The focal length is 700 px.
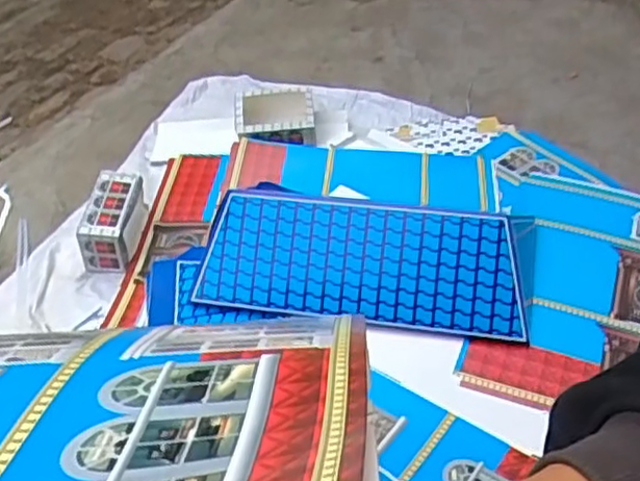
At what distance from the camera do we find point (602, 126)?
1.500 metres

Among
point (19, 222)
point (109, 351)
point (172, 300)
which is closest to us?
point (109, 351)

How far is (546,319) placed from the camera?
1047mm

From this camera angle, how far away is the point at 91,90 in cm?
172.4

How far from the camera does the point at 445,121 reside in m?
1.497

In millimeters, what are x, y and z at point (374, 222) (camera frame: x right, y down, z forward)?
(84, -28, 1075)

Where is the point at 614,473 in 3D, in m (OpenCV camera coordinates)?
(0.119, 0.094, 0.278)

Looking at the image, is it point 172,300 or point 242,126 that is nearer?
point 172,300

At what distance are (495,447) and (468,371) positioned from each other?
0.417 feet

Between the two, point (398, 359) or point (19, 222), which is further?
point (19, 222)

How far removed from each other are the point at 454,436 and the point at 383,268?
0.903 ft

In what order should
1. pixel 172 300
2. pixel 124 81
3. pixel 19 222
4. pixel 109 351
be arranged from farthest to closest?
pixel 124 81 > pixel 19 222 > pixel 172 300 > pixel 109 351

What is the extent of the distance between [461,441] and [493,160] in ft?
2.190

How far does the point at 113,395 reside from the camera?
0.441m

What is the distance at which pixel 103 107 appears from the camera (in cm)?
165.9

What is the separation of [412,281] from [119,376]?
65.1 cm

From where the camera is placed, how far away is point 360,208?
107.8 centimetres

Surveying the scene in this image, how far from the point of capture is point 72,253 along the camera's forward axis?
1.221 metres

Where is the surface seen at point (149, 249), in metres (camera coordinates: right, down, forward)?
(-0.290, 0.015, 1.205)

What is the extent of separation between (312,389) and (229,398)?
0.051m

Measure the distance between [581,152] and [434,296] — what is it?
0.582m

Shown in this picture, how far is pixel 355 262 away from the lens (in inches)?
42.45

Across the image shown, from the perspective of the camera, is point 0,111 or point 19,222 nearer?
point 19,222
